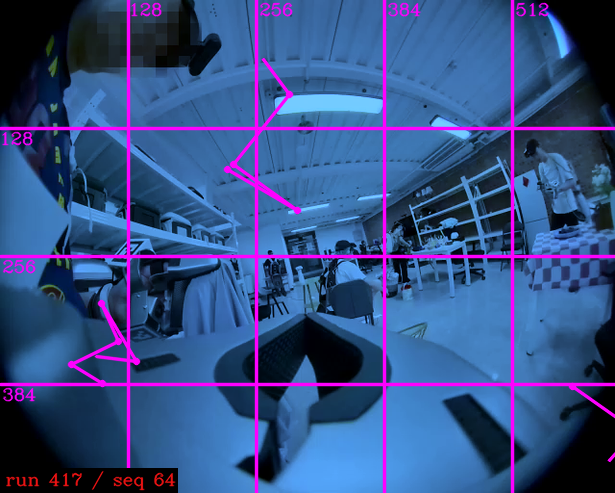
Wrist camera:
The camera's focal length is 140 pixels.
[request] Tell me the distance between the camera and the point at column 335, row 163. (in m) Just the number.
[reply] 2.98
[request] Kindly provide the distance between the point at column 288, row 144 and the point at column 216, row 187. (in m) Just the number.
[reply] 1.81
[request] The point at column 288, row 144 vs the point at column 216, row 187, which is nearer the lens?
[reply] point at column 288, row 144
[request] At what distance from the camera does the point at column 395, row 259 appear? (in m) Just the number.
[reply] 3.07
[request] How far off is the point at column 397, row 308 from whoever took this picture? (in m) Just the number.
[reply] 2.03
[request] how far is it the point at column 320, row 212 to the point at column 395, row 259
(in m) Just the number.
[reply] 3.11
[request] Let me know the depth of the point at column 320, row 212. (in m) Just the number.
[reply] 5.29
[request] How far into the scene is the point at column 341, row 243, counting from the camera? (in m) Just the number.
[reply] 1.71
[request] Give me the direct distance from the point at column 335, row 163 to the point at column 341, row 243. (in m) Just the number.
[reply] 2.21
